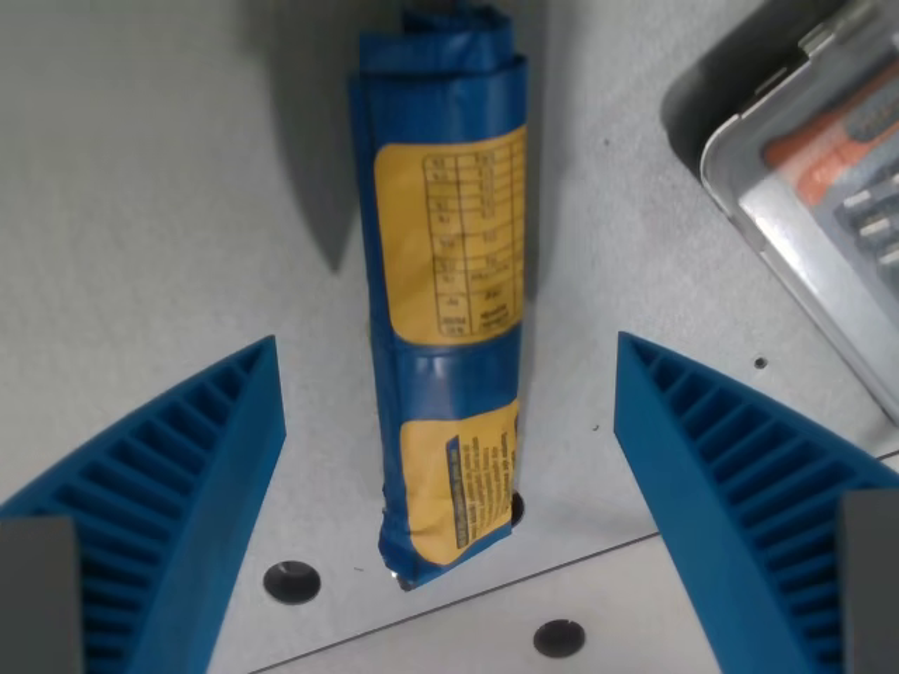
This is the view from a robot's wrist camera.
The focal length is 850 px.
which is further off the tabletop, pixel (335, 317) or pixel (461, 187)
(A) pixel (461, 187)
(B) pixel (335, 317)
(A)
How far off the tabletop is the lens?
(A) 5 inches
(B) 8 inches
(B)
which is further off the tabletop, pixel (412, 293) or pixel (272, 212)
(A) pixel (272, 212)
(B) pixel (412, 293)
(B)
